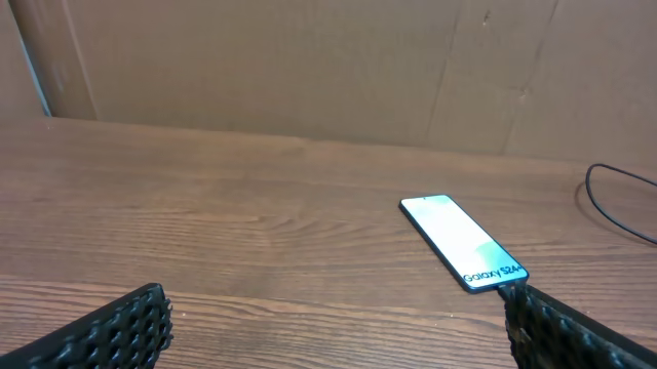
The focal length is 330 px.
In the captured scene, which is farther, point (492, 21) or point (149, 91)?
point (149, 91)

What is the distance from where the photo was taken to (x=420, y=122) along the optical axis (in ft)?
1.98

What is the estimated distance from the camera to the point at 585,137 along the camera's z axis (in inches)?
23.73

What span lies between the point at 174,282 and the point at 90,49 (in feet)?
1.73

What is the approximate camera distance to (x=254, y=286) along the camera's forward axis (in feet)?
1.02

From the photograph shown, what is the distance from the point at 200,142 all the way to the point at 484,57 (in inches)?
19.39

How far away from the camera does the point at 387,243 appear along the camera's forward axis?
377 millimetres

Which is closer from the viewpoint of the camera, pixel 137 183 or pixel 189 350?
pixel 189 350

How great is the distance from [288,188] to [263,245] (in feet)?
0.40

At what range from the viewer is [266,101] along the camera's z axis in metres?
0.60

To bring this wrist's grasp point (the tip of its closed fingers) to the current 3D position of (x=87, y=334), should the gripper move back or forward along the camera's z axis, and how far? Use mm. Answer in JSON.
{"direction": "back", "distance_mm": 32}

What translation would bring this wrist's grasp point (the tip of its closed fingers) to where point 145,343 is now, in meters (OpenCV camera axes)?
(-0.045, 0.006, -0.013)

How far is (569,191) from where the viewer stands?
515 mm

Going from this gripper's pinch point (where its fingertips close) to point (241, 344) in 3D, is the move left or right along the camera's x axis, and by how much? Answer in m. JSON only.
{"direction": "left", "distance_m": 0.068}

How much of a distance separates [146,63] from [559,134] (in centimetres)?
75.9

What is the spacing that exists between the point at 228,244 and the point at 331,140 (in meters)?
0.32

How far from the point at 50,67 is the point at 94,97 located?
90mm

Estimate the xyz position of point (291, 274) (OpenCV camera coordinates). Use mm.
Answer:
(-38, 87, 328)

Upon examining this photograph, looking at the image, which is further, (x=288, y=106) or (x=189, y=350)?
(x=288, y=106)

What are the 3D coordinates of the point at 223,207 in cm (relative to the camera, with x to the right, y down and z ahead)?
(-13.2, 2.8, 41.4)

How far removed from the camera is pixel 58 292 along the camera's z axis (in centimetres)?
29.0

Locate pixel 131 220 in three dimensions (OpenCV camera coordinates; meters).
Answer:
(-0.226, 0.041, 0.380)

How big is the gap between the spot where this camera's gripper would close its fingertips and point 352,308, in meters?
0.22

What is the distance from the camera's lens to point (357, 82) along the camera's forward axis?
57.6cm

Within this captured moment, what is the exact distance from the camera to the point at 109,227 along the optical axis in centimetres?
36.9

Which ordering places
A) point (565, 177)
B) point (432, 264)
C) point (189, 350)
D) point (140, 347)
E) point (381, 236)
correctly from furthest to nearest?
point (565, 177)
point (381, 236)
point (432, 264)
point (189, 350)
point (140, 347)

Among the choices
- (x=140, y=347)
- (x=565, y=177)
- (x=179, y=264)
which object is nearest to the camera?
(x=140, y=347)
